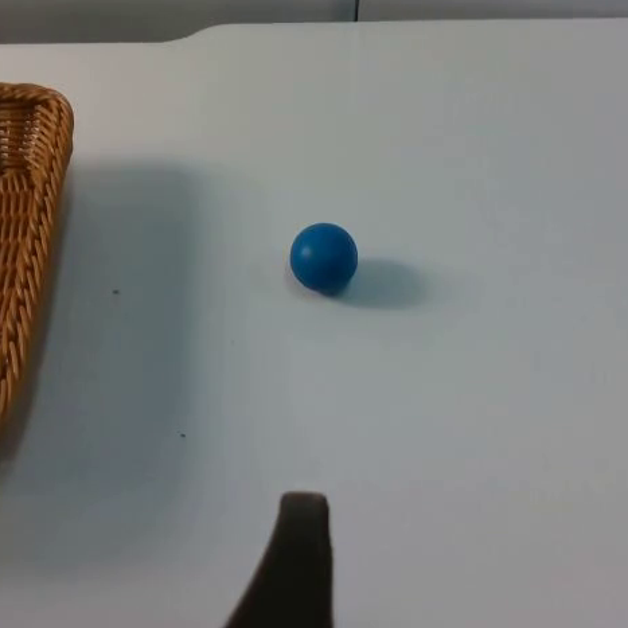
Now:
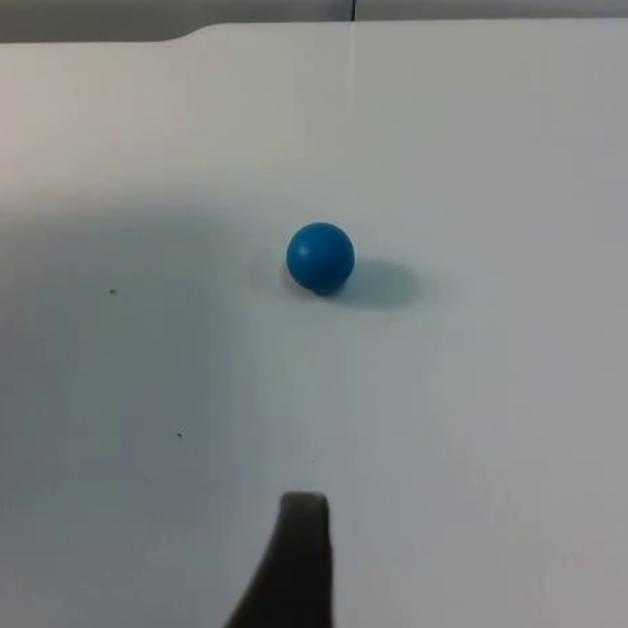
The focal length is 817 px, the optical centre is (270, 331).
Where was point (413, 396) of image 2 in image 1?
[417, 397]
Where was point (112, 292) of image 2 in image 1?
[114, 292]
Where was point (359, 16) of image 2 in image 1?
[363, 16]
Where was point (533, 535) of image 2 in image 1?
[537, 539]
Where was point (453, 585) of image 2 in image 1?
[457, 589]
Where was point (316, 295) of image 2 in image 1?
[320, 295]
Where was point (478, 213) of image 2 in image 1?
[482, 213]
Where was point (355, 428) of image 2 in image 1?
[358, 430]
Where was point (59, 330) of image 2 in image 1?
[61, 330]
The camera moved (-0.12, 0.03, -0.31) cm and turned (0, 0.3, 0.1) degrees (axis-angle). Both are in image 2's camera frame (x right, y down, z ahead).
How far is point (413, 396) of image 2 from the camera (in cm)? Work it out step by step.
In image 1: (417, 397)
Lens distortion: small
Without the rotation = (417, 397) rotated by (0, -0.3, -0.1) degrees = (413, 397)
Disparity in y = 397 - 396 = 1 px, too small to triangulate
Depth ≈ 47.3 cm
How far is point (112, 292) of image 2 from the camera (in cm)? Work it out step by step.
In image 1: (114, 292)
Lens distortion: small
Without the rotation = (114, 292) rotated by (0, -0.3, -0.1) degrees = (109, 292)
Disparity in x = 109 - 112 = -3 px, too small to triangulate
Depth ≈ 52.9 cm
